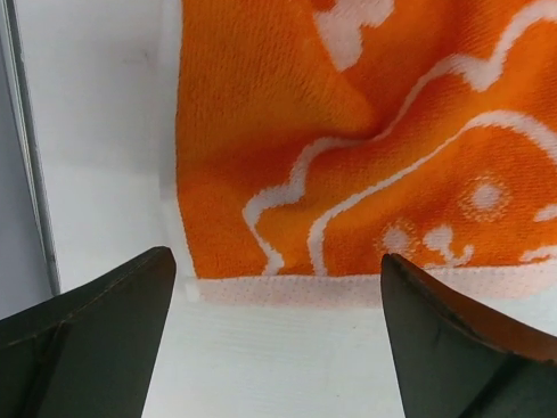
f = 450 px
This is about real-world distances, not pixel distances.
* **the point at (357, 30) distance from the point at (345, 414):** 0.204 m.
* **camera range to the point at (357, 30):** 0.147 m.
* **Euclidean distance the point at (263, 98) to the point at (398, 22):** 0.050 m.
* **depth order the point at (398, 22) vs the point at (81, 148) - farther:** The point at (81, 148).
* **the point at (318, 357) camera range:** 0.229 m.
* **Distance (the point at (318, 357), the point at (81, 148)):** 0.149 m.
